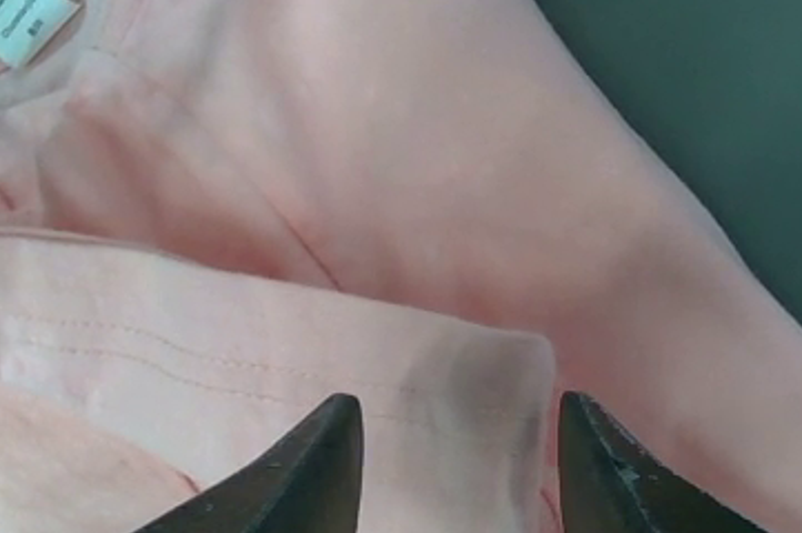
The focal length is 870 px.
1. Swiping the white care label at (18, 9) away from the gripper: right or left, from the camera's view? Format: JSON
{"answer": "left"}
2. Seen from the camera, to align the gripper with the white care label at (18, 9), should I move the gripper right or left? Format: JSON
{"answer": "left"}
